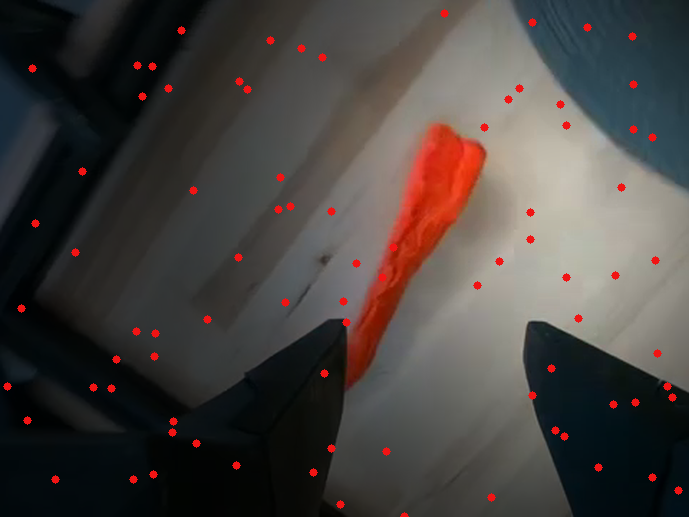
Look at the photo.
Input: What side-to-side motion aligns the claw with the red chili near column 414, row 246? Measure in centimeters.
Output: 0.5 centimetres left.
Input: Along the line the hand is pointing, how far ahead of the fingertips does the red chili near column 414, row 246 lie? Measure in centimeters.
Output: 10.1 centimetres.
